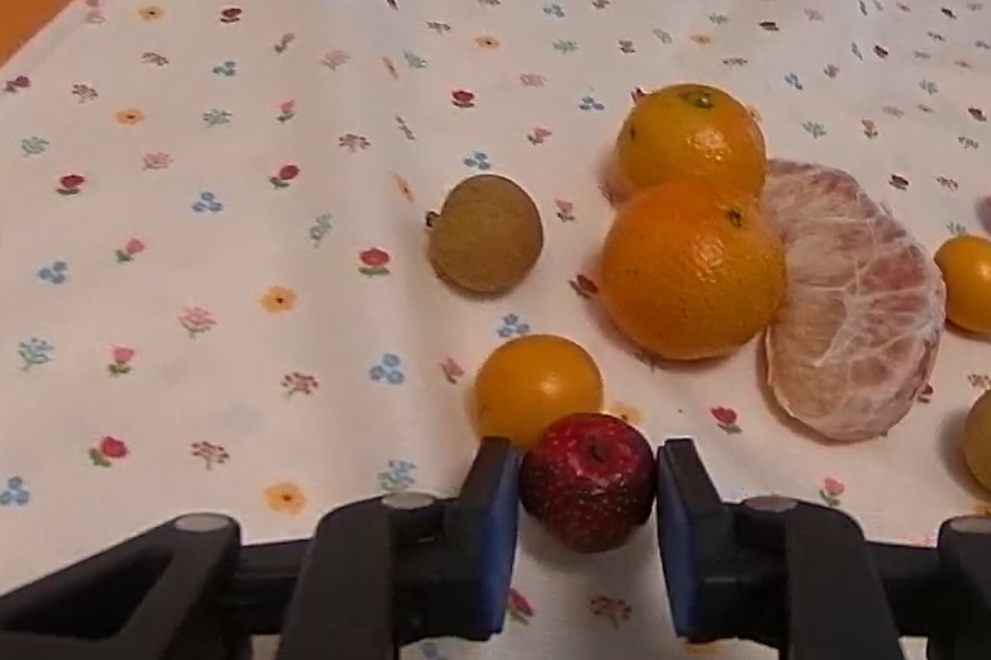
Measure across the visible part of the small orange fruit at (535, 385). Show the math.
Real size: about 2.7 cm
Edge pixels: (470, 418), (592, 358)
Size in the image = sqrt((592 - 470)^2 + (418 - 358)^2) = 136 px
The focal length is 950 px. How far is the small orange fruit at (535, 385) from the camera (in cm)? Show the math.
Distance = focal length * real size / size in the image = 950 * 2.7 / 136 = 18.9 cm
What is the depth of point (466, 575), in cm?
9.9
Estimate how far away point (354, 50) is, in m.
0.253
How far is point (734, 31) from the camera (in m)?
0.337
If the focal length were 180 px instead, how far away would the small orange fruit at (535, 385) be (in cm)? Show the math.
Distance = focal length * real size / size in the image = 180 * 2.7 / 136 = 3.6 cm
